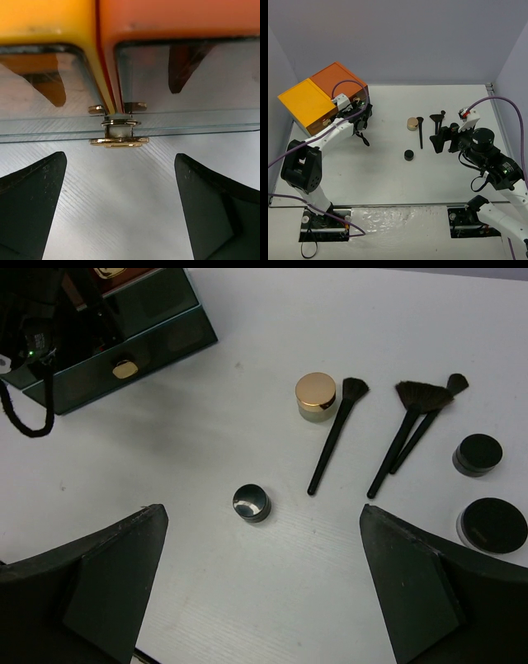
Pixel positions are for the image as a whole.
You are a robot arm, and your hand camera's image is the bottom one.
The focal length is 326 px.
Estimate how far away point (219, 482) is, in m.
0.472
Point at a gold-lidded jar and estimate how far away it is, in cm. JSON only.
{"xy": [316, 396], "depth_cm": 43.9}
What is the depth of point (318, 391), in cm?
44.0
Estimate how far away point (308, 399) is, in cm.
44.0
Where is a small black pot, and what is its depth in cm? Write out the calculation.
Location: (251, 502)
Opposite edges: (238, 489), (265, 517)
Size in pixels = √((265 - 238)² + (517 - 489)²) = 39 px
Physical size ≈ 5.2 cm
Distance = focal length · physical size / size in pixels = 326 · 5.2 / 39 = 43.5 cm
